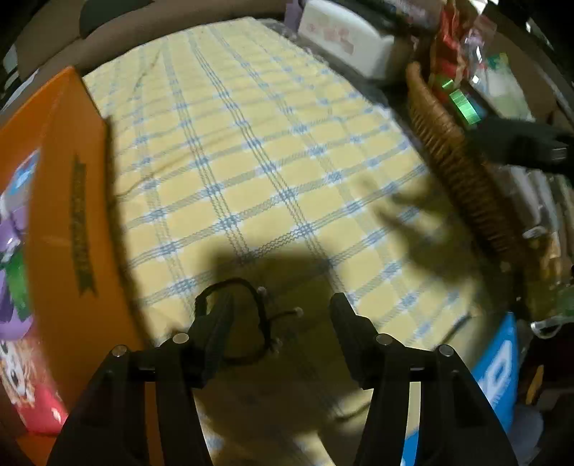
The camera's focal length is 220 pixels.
farther from lens, the spot at (286, 100) or the spot at (297, 386):
spot at (286, 100)
distance from camera to the spot at (398, 359) (cm):
6.3
the spot at (255, 286) to the spot at (398, 359) straight line (cm):
9.8
depth at the spot at (196, 85) (cm):
19.4
the spot at (323, 177) or the spot at (255, 286) in front:
spot at (255, 286)
3D dist the spot at (286, 100) to the spot at (413, 336) (cm):
24.8
the spot at (413, 336) camera range (cm):
13.9
real distance the spot at (196, 85) to the spot at (323, 177) (cm):
18.2
